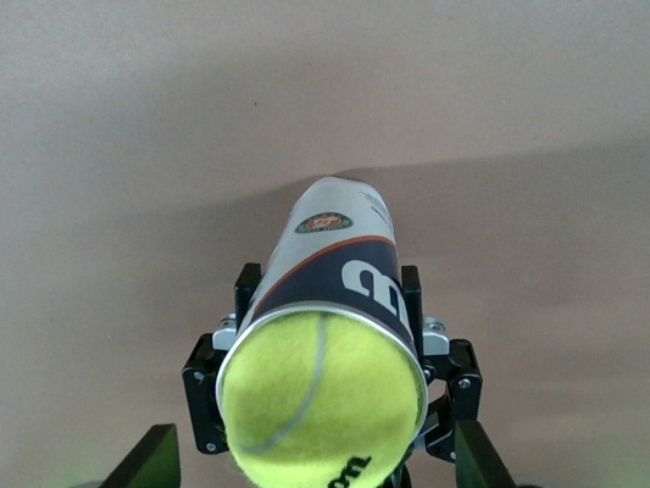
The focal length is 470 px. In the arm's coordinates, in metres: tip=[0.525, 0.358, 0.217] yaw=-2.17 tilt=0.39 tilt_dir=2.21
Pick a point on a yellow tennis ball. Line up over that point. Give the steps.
Yellow tennis ball: pixel (322, 403)
Going straight down, the gripper lands at: (318, 429)
Offset right in the picture ≈ 0.001 m
Offset up in the picture ≈ 0.009 m
Picture right, in the arm's axes = (cos(yaw), sin(yaw)) = (cos(-2.17), sin(-2.17)) = (-0.564, -0.826)
Picture up, in the arm's axes = (-sin(yaw), cos(yaw)) = (0.826, -0.564)
Move = offset right × picture right + offset up × picture up = 0.001 × (-0.564, -0.826) + 0.009 × (0.826, -0.564) = (0.007, -0.006) m
Target = tip + move = (0.525, 0.358) + (0.007, -0.006) = (0.532, 0.352) m
Length of the move = √(0.007² + (-0.006)²) = 0.009 m
Lined up to begin with (within 0.02 m)? 0.009 < 0.02, so yes
